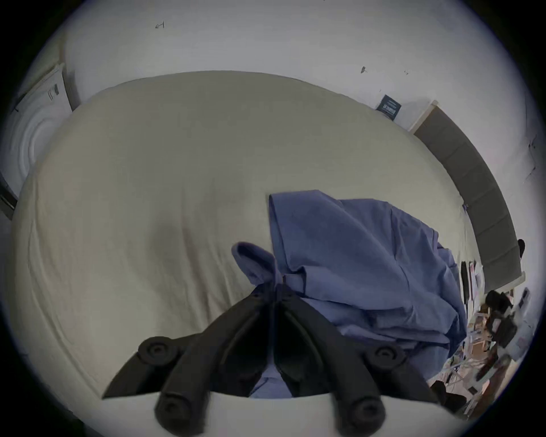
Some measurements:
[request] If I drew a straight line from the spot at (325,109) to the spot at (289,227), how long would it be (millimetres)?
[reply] 423
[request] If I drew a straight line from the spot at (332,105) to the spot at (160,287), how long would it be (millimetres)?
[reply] 642
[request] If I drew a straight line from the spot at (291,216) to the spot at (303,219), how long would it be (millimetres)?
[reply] 15
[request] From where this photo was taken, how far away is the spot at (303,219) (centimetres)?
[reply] 18.4
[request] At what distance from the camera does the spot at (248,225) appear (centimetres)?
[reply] 17.7
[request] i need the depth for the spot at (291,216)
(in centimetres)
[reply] 18.4
